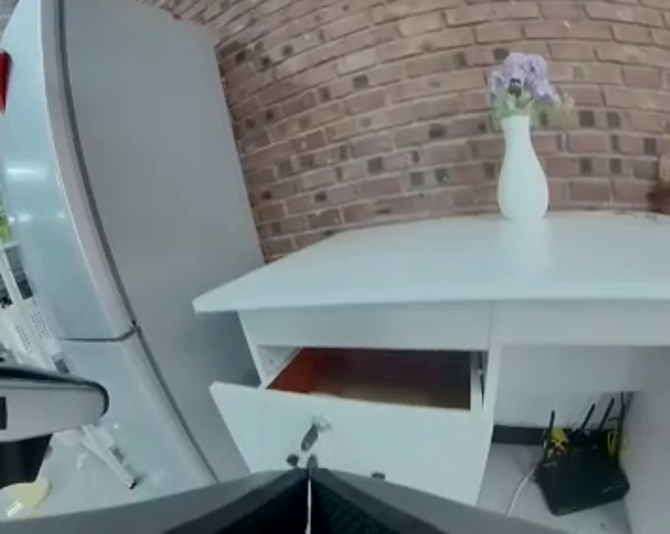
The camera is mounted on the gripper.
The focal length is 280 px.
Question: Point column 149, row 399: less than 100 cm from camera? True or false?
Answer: True

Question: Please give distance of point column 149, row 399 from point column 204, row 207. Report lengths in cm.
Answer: 48.7 cm

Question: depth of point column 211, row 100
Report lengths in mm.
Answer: 774 mm

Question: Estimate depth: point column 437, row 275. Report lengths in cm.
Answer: 25.5 cm

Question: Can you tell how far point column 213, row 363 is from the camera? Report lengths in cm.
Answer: 65.6 cm

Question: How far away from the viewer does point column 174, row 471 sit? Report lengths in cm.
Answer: 56.5 cm

